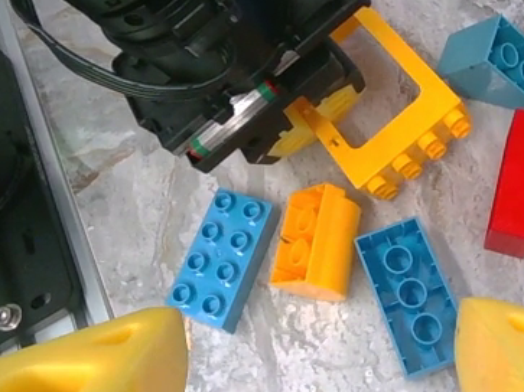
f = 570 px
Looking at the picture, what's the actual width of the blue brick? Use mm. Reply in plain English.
36 mm or so.
